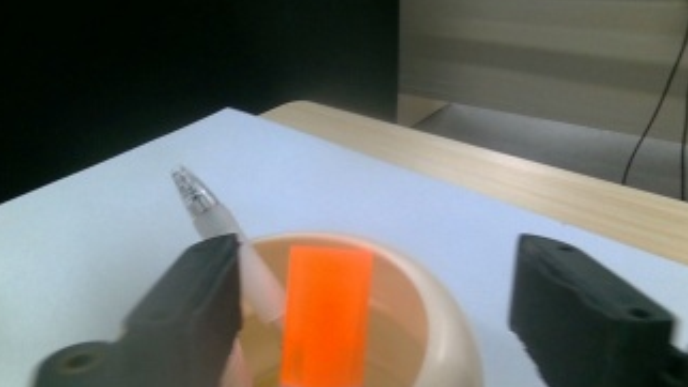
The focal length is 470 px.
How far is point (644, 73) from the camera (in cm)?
113.2
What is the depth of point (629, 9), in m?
1.096
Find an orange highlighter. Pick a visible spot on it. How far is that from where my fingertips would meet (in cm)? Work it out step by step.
Where the fingertips would meet: pixel (373, 263), depth ≈ 11.2 cm
Orange highlighter: pixel (330, 272), depth ≈ 12.8 cm
Forward = object depth − fingertip depth = 12.8 − 11.2 = 1.6 cm
Right of the fingertips ≈ -1.1 cm
Down from the fingertips ≈ 0.3 cm
Distance = √(forward² + right² + down²) = √(1.6² + (-1.1)² + 0.3²) = 2.0 cm
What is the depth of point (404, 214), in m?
0.323
